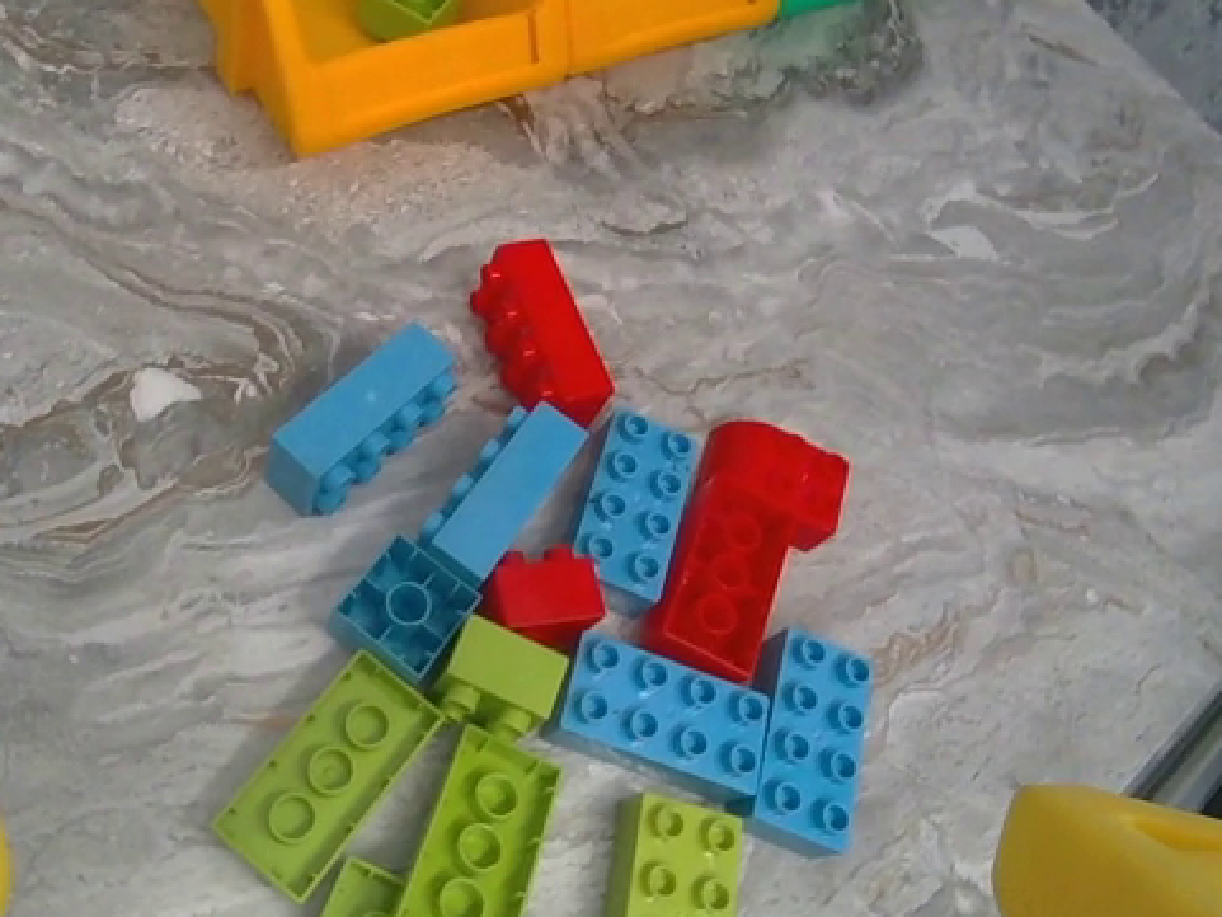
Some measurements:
**What is the longest measurement of the blue brick seen at (389, 397)?**
7.0 centimeters

**Estimate the distance that separates the lime green lego seen at (311, 796) and the blue brick seen at (389, 397).**
11.8 centimeters

**Quick question, how long is the lime green lego seen at (311, 796)?**
6.3 centimeters

